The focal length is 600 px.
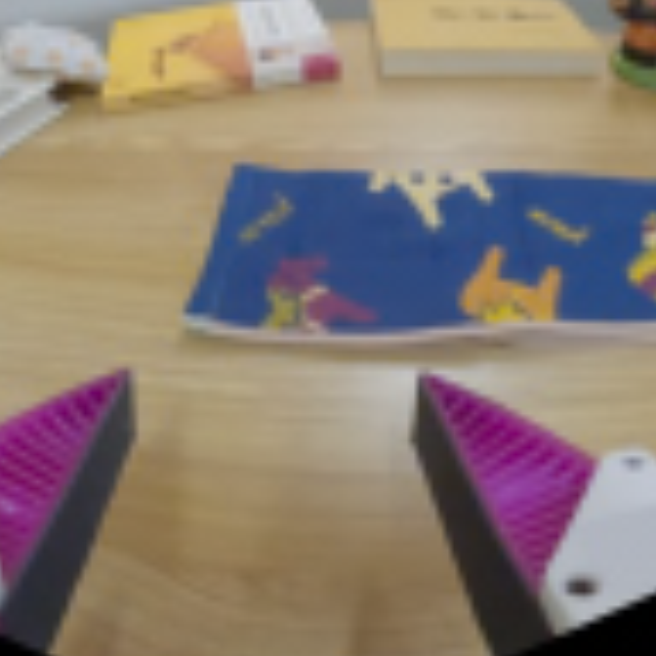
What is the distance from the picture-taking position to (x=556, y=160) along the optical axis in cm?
39.7

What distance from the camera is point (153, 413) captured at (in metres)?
0.29

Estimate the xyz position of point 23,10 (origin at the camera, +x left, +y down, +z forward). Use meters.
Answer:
(0.478, -0.469, 0.746)

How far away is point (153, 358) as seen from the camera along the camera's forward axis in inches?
12.12

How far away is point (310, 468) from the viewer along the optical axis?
27.2 centimetres

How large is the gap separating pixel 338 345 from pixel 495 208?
0.450ft

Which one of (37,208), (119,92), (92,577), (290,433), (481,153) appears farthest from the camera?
(119,92)

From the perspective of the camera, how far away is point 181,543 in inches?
9.79

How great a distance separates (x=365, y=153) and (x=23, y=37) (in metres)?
0.31

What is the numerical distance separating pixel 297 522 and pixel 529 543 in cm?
17.3

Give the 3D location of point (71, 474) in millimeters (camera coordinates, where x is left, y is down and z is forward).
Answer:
(48, 32, 108)

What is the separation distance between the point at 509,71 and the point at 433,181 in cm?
17.5

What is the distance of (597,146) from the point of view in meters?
0.41

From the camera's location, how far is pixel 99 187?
39.0 cm

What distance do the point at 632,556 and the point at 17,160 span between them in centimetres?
46.9

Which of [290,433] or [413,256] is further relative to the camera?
[413,256]

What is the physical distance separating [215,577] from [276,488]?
0.05 m

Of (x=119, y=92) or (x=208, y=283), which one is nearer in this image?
(x=208, y=283)

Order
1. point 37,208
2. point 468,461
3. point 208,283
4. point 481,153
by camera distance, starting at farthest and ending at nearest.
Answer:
1. point 481,153
2. point 37,208
3. point 208,283
4. point 468,461

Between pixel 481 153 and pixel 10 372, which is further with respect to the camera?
pixel 481 153

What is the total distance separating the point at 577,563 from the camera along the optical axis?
85 mm

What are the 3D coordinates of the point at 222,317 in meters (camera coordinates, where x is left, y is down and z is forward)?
(0.056, -0.004, 0.318)

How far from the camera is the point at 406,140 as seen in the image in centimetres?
41.5
